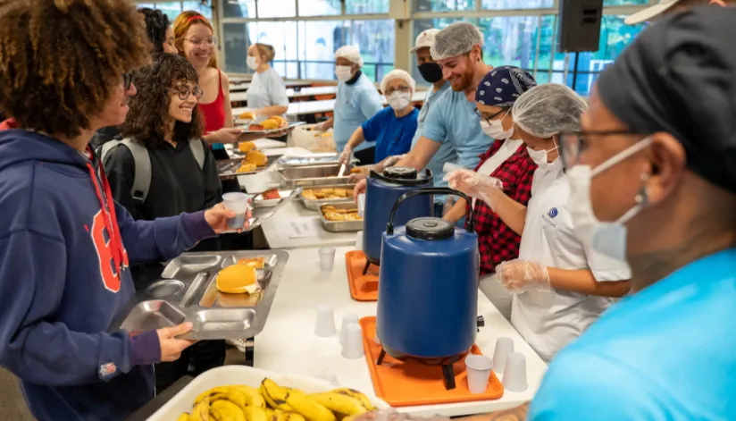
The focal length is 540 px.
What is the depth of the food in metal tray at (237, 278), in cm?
169.2
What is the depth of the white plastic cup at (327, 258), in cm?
221.1
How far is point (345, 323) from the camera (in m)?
1.715
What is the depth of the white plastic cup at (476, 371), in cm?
139.5
